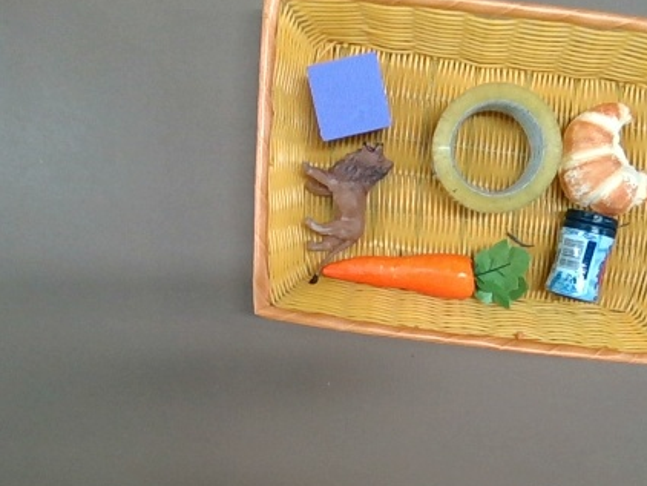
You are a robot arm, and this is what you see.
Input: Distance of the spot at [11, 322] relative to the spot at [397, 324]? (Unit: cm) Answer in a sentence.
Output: I'd say 38.6 cm.
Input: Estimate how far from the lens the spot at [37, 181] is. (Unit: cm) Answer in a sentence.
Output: It's about 60.5 cm away.
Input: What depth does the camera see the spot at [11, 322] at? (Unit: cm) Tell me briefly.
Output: Depth: 61.9 cm.
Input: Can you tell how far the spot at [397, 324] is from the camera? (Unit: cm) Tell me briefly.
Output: Somewhere near 51.5 cm.
